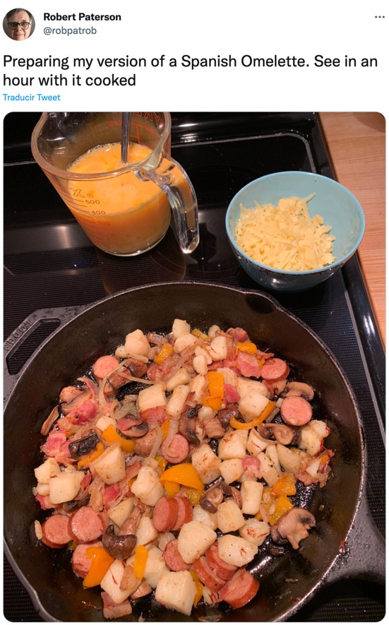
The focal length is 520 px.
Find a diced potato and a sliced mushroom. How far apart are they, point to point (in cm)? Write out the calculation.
Diced potato: at (195, 541), depth ≈ 39.7 cm
Sliced mushroom: at (292, 527), depth ≈ 40.4 cm
Offset in the image plane ≈ 7.6 cm
Depth offset = 40.4 − 39.7 = 0.7 cm
Distance = √(offset in the image plane² + depth offset²) = √(7.6² + 0.7²) = 7.6 cm
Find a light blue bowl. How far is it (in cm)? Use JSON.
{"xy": [321, 205], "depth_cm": 54.7}
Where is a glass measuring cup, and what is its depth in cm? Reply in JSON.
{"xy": [114, 184], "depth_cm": 49.5}
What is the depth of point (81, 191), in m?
0.485
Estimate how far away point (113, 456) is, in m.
0.426
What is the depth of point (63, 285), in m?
0.584
